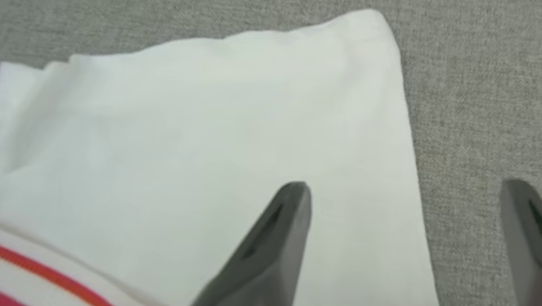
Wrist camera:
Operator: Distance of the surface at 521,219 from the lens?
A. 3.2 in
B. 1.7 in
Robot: A
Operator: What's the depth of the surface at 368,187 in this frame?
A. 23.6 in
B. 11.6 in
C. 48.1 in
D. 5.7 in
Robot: D
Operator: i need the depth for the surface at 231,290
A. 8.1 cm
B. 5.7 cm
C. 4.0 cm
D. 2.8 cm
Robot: A
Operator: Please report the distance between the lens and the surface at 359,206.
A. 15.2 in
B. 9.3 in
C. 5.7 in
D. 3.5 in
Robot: C
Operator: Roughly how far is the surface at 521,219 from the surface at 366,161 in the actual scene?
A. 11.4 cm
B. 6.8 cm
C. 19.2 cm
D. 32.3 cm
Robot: B
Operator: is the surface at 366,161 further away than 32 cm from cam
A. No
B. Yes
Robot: A
